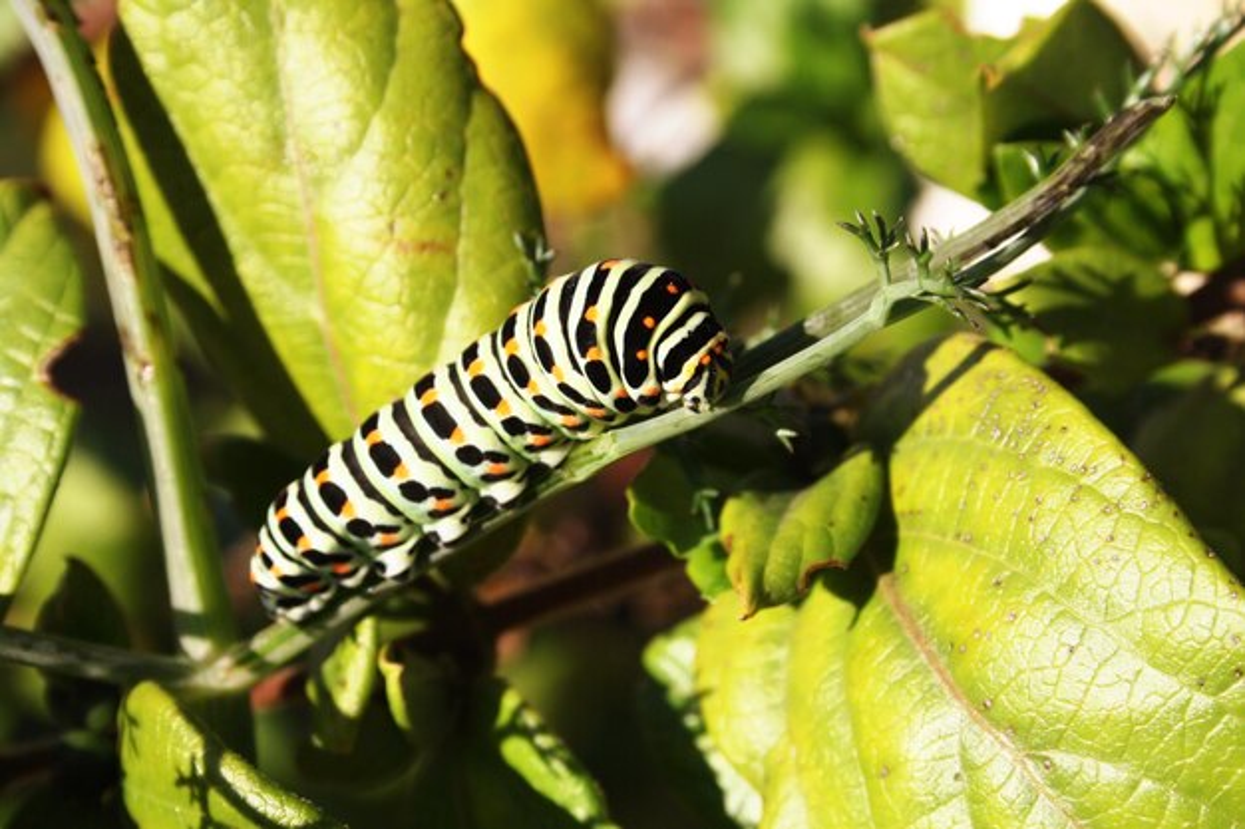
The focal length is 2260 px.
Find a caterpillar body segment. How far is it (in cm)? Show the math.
Position in the image: (490, 432)
Opposite edges: (255, 583), (701, 293)
Span in the image = √((701 - 255)² + (583 - 293)²) = 532 px
Real span ≈ 4.0 cm
Depth = focal length × real span / span in the image = 2260 × 4.0 / 532 = 17.0 cm
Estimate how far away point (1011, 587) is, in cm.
15.2
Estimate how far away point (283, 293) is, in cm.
18.0
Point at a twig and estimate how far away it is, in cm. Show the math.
Position in the image: (577, 587)
Opposite edges: (484, 621), (669, 553)
Span in the image = √((669 - 484)² + (621 - 553)²) = 197 px
Real span ≈ 1.7 cm
Depth = focal length × real span / span in the image = 2260 × 1.7 / 197 = 19.5 cm
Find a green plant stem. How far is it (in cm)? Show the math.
Position in the image: (764, 368)
Opposite edges: (191, 686), (1170, 106)
Span in the image = √((1170 - 191)² + (686 - 106)²) = 1138 px
Real span ≈ 7.4 cm
Depth = focal length × real span / span in the image = 2260 × 7.4 / 1138 = 14.7 cm
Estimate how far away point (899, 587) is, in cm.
16.1
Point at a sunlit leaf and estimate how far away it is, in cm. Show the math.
Position in the image: (800, 531)
Opposite edges: (730, 579), (882, 474)
Span in the image = √((882 - 730)² + (579 - 474)²) = 185 px
Real span ≈ 1.3 cm
Depth = focal length × real span / span in the image = 2260 × 1.3 / 185 = 15.9 cm
